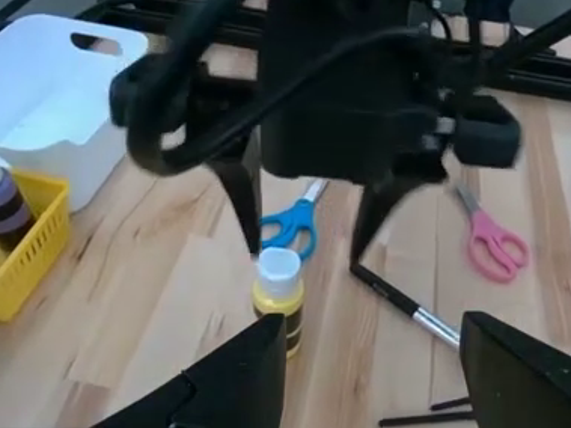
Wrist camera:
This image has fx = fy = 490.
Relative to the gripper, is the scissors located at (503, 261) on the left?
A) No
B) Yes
A
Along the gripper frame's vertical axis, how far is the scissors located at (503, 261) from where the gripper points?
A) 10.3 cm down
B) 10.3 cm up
A
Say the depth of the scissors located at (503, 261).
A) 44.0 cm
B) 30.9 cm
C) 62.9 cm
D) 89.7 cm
A
